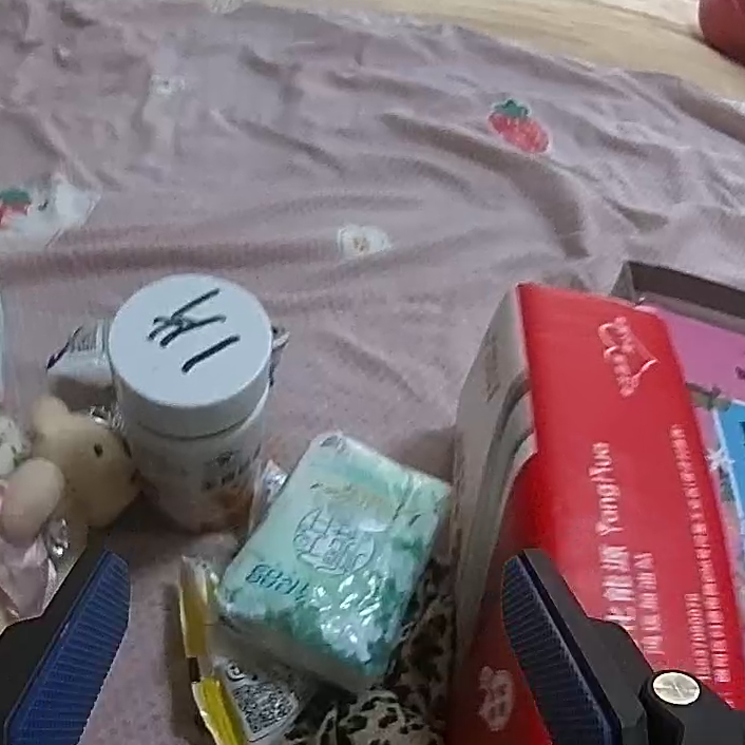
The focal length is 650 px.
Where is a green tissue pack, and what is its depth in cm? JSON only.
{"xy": [317, 589], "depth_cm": 18.2}
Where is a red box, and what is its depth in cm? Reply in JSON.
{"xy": [580, 461], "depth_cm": 18.0}
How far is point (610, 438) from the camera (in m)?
0.186
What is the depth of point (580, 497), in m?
0.171
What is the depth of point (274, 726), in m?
0.180
